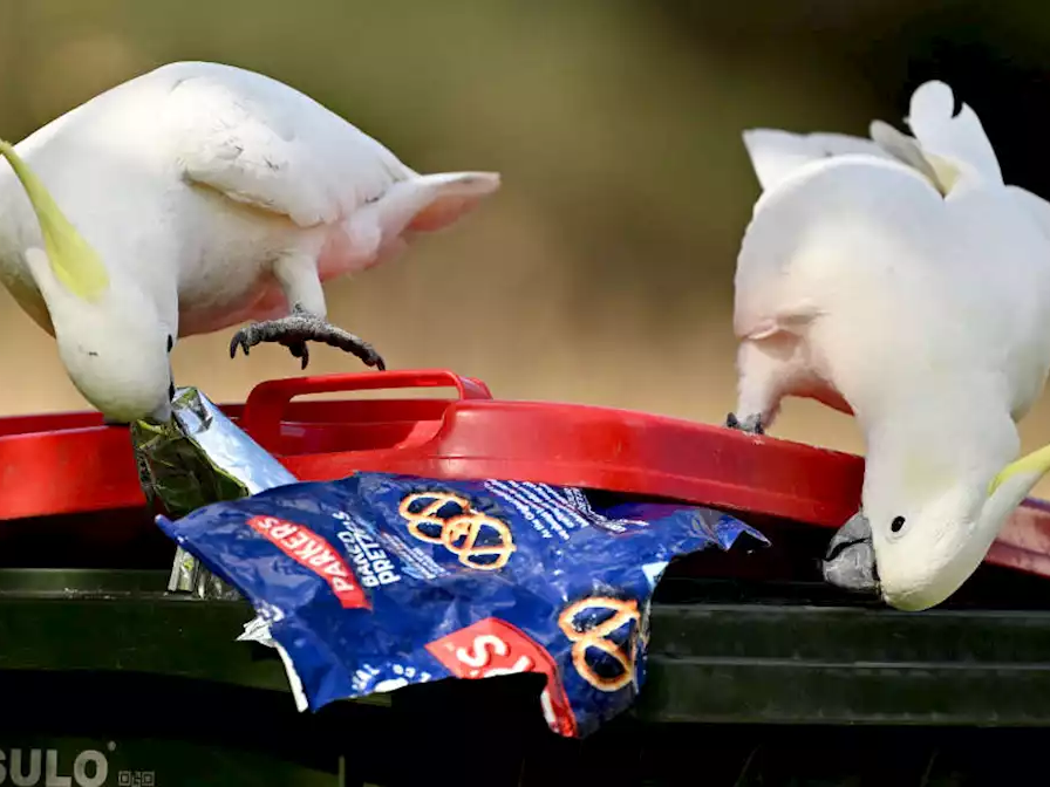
What's the biggest dimension of the blue snack packet at (450,582), in meters? A rough figure will do. -> 0.26 m.
If I'm looking through this camera, how far away is the white cockatoo at (907,333), in meters? A rough figure will do. -> 1.30 m.
How far from the camera would you say the blue snack packet at (450,582) is, in meters? A rough figure will do. -> 0.96 m.
